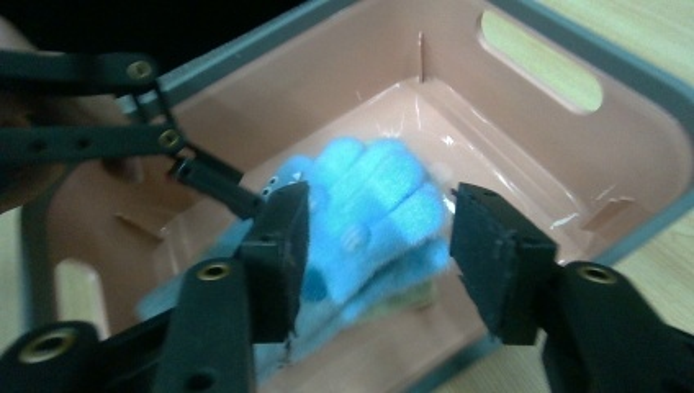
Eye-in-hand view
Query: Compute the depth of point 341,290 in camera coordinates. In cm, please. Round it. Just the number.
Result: 14
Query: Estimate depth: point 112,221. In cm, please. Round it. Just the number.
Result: 22
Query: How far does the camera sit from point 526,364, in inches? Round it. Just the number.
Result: 7
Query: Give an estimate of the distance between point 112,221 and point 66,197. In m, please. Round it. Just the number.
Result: 0.03
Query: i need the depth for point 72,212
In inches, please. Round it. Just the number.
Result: 8
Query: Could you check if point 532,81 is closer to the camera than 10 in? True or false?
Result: True.
